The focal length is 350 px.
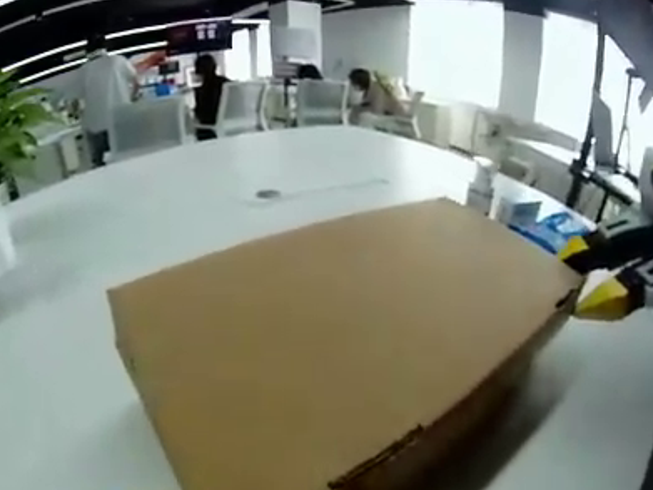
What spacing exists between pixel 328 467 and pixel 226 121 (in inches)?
104.15

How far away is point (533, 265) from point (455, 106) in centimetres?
512.3

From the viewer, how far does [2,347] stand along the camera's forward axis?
0.772ft

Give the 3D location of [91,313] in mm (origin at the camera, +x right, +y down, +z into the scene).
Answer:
(-233, 56, 290)

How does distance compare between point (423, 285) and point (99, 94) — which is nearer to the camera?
point (423, 285)

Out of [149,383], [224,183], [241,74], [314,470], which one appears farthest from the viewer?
[241,74]

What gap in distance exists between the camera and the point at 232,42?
2843 millimetres

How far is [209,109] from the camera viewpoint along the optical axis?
8.002 feet

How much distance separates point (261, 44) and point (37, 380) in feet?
22.035

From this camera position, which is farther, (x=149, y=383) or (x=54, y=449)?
(x=54, y=449)

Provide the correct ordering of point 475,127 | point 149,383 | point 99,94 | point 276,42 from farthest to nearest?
point 475,127 > point 276,42 > point 99,94 > point 149,383

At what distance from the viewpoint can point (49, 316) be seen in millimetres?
281

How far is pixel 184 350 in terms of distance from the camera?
12.9 cm

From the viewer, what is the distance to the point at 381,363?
13.1 cm

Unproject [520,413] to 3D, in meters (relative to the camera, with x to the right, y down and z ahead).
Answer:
(0.154, 0.115, 0.219)

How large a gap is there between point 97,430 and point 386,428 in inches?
7.91

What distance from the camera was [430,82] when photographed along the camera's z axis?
4795 millimetres

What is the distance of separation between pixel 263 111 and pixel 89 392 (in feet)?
9.135

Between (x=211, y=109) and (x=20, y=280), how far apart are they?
7.814 ft

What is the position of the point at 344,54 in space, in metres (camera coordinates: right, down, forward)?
(0.431, -3.403, 5.590)

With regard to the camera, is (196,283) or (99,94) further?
(99,94)

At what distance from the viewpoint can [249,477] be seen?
8.5 cm

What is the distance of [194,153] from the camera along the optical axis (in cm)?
88.0
